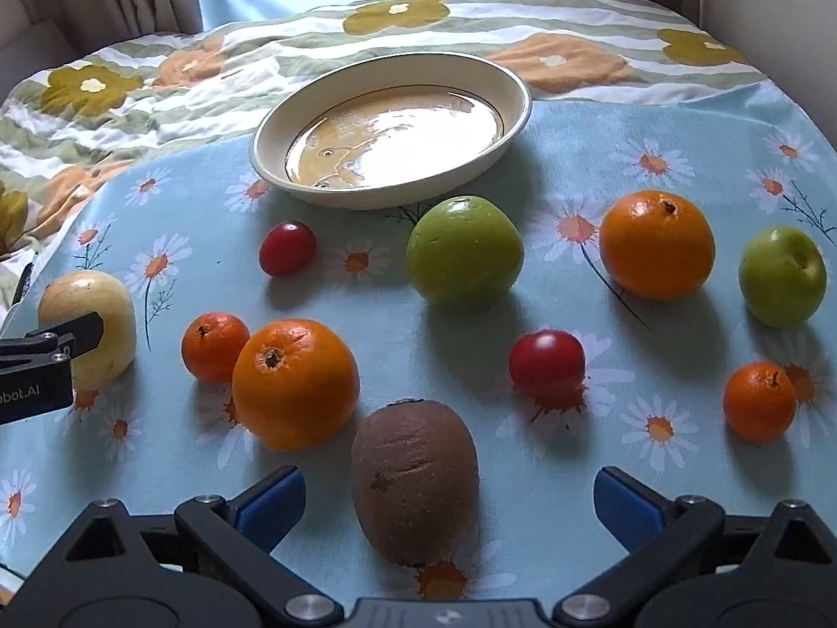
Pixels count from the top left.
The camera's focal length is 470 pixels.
Prompt: If you measured both the cherry tomato at <288, 246> and the brown kiwi, which would turn out narrower?
Response: cherry tomato

Prompt: To get to the cream plate at <389, 130>, which way along the depth axis does the brown kiwi move, closer to the camera or farther from it?
Response: farther

Prompt: Which horizontal direction in the frame leads the cherry tomato at <288, 246> to the brown kiwi?
Response: right

Prompt: If the robot picked up the cream plate at <389, 130>, which way would it have to carry it in the image to reach the brown kiwi, down or up?
Response: down

